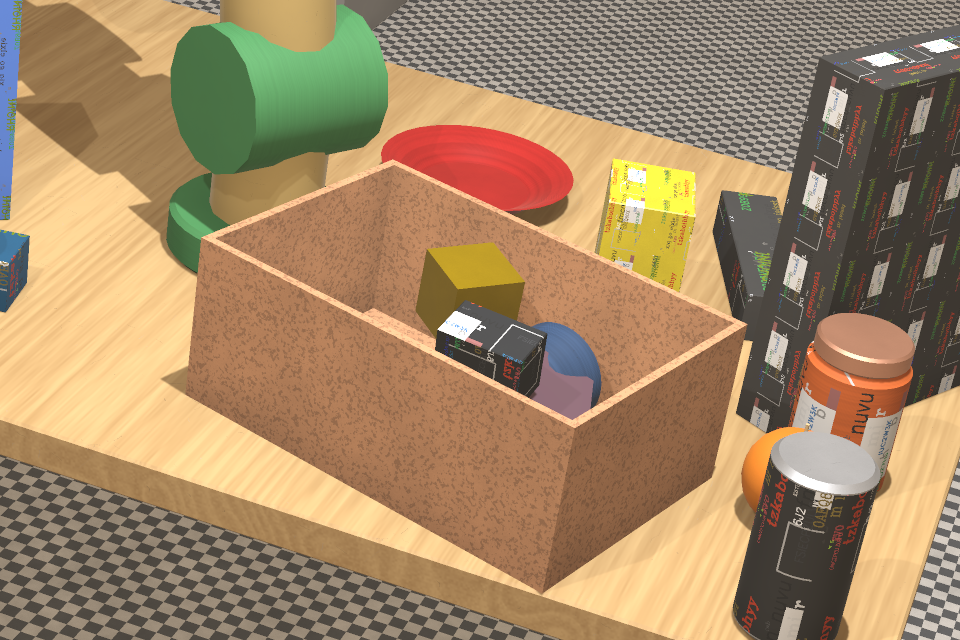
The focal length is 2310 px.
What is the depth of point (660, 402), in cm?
144.8
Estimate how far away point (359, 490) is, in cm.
148.7
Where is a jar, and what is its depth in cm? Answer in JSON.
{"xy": [856, 383], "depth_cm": 151.6}
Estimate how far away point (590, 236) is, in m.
1.866
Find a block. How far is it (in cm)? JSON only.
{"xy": [468, 282], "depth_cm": 151.7}
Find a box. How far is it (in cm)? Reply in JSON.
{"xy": [494, 346], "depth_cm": 146.1}
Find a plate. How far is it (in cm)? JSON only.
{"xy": [484, 164], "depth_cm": 194.6}
